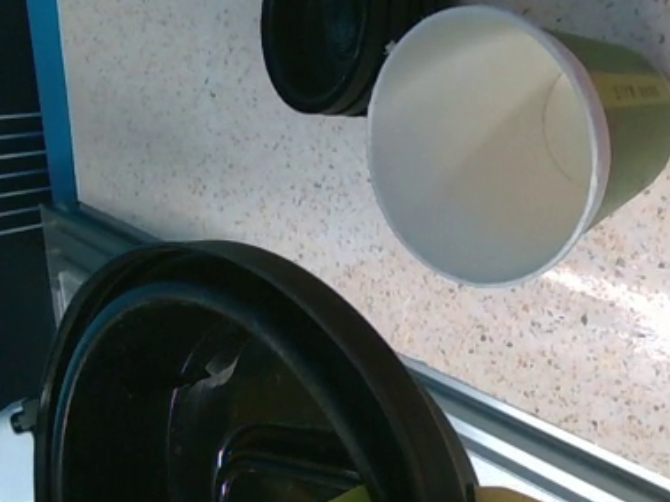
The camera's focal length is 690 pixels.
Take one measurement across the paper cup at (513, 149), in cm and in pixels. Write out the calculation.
Actual size ≈ 8.3 cm
Edge pixels: (472, 283), (549, 33)
Size in the image = √((549 - 472)² + (283 - 33)²) = 262 px
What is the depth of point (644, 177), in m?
0.264
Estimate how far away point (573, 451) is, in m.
0.358
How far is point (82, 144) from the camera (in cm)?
60.0
